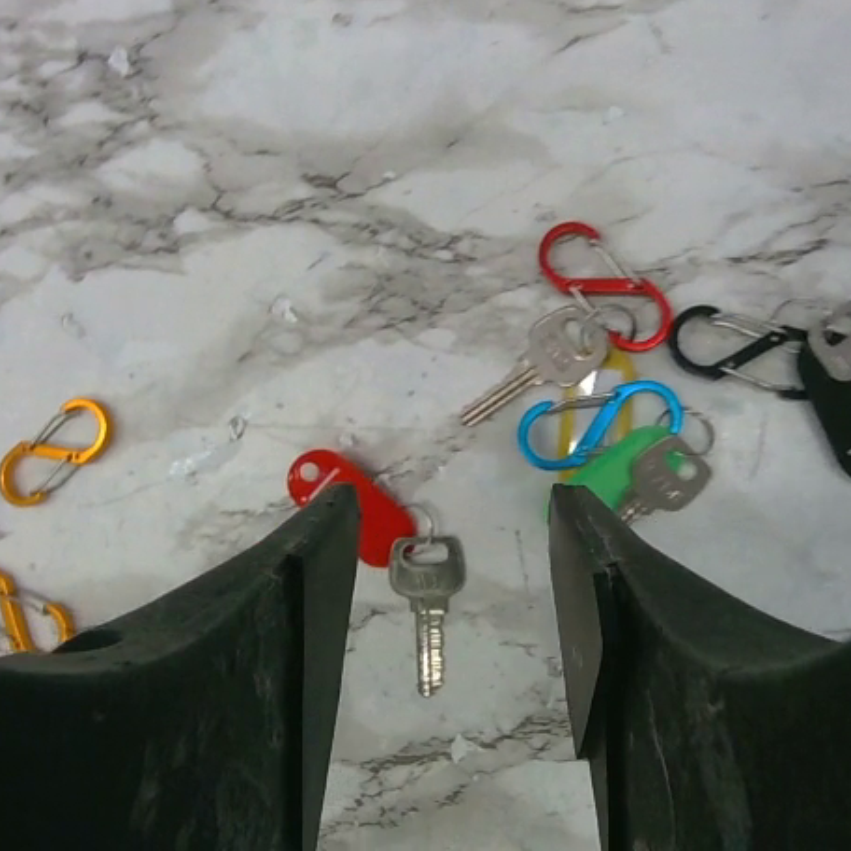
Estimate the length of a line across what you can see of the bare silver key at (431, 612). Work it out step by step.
Real span ~ 4.9 cm
Edges: (423, 538), (439, 686)
Apparent span = sqrt((439 - 423)**2 + (686 - 538)**2) = 149 px
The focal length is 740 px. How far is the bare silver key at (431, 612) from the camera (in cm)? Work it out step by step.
Depth = focal length * real span / apparent span = 740 * 4.9 / 149 = 24.3 cm
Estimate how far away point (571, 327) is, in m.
0.24
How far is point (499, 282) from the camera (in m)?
0.25
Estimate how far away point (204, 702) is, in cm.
6.4
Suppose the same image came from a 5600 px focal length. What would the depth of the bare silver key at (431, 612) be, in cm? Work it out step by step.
Depth = focal length * real span / apparent span = 5600 * 4.9 / 149 = 184.2 cm
